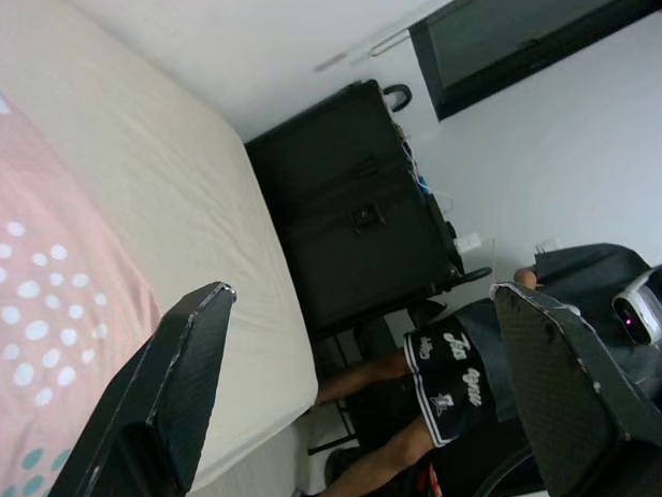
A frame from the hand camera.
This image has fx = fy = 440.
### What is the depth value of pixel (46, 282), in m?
~0.338 m

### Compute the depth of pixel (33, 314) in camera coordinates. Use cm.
~31.7 cm

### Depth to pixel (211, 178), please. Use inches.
~37.8 in

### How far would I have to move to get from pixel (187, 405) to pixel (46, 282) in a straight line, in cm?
~32.5 cm

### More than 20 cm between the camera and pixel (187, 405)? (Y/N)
N

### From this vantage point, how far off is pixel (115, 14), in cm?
~78.9 cm

